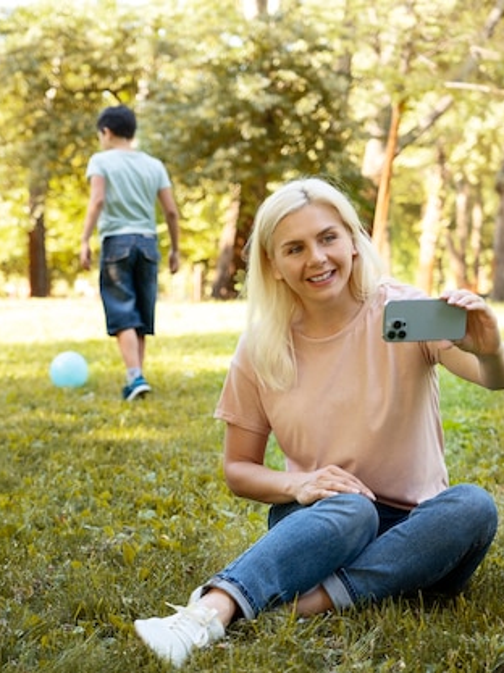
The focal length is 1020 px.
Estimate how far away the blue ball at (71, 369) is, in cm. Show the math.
Opposite edges: (49, 369), (89, 369)
Actual size ≈ 29.7 cm
Size in pixels = 89 − 49 = 40 px
Depth = focal length × actual size ÷ size in pixels = 1020 × 29.7 ÷ 40 = 757.4 cm
